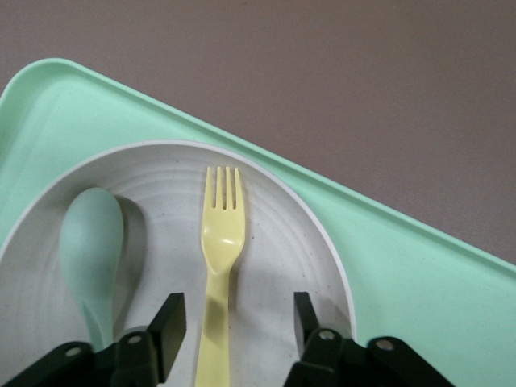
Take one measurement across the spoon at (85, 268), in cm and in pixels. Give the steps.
Actual size ≈ 2.7 cm
Opposite edges: (62, 266), (116, 271)
Apparent size = √((116 - 62)² + (271 - 266)²) = 54 px
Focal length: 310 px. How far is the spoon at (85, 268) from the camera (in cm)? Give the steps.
Depth = focal length × actual size / apparent size = 310 × 2.7 / 54 = 15.5 cm
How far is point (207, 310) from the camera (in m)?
0.173
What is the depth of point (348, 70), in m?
0.190
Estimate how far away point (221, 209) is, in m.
0.177
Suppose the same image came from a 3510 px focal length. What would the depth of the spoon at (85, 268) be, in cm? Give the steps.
Depth = focal length × actual size / apparent size = 3510 × 2.7 / 54 = 175.5 cm
